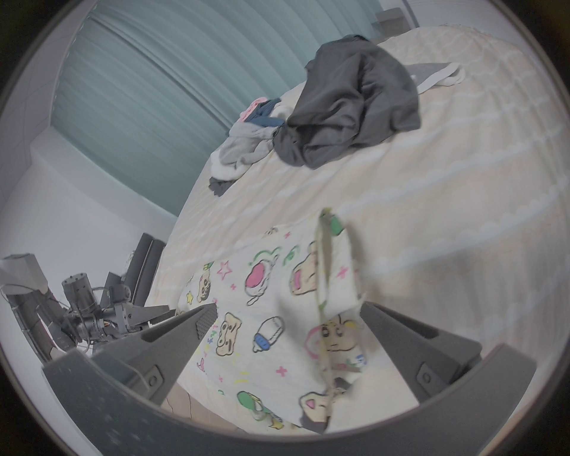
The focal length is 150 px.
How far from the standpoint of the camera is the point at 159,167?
1.449 metres

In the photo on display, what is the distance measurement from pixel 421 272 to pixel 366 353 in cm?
8.2

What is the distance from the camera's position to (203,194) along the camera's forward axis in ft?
2.140

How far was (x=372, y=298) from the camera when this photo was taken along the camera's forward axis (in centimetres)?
11.7

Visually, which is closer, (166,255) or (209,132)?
(166,255)

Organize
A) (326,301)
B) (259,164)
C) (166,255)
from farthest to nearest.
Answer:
(166,255), (259,164), (326,301)

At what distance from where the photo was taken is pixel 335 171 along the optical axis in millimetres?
216

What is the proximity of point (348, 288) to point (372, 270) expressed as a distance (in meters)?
0.053

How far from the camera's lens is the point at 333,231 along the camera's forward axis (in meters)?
0.120

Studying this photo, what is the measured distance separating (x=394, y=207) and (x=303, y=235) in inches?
4.06

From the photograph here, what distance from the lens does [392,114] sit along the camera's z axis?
0.146 metres

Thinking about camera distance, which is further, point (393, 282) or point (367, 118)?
point (367, 118)

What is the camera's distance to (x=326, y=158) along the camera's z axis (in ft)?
0.762

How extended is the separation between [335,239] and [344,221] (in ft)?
0.207

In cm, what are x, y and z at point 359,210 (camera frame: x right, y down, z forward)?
(8.5, -2.1, 16.5)

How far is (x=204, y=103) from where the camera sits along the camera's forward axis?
1.003 metres

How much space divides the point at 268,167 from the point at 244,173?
0.357 feet

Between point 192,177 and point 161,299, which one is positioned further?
point 192,177

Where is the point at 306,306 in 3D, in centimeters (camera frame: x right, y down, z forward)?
(1.5, 5.4, 9.9)

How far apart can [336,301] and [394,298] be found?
60 mm

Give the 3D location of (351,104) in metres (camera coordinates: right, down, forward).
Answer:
(0.086, -0.160, 0.156)

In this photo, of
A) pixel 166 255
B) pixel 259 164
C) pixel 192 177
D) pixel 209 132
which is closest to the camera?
pixel 259 164

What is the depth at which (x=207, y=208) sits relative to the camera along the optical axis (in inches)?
19.90
